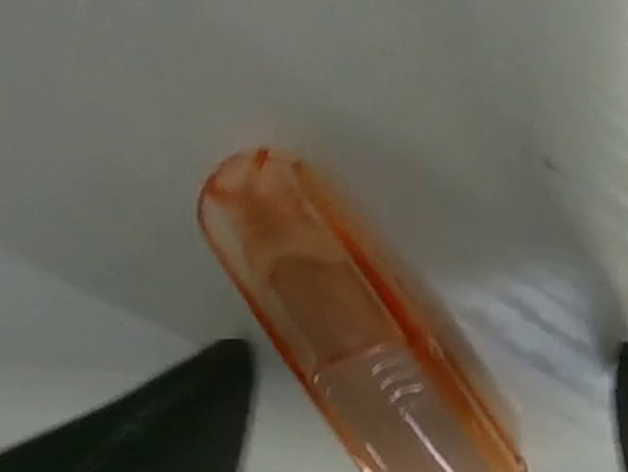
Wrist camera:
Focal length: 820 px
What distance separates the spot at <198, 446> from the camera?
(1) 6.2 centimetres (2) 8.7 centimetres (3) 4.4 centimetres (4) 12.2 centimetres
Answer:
4
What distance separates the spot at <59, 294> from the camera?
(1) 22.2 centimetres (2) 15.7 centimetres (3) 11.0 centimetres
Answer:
2
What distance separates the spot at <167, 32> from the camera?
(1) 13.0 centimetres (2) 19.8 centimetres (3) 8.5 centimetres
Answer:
1
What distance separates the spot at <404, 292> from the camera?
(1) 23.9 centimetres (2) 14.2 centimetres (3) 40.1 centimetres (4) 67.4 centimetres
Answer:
2
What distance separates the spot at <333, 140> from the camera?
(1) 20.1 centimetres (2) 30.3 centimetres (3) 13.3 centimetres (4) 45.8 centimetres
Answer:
3
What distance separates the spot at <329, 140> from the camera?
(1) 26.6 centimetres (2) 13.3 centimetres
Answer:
2
